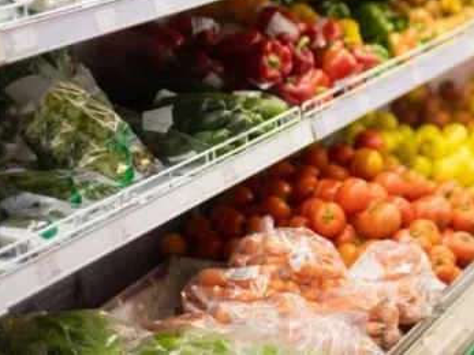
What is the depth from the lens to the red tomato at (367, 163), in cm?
488.3
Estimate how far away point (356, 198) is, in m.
4.512
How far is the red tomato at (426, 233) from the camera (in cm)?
451.2
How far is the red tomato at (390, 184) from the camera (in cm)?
482.0
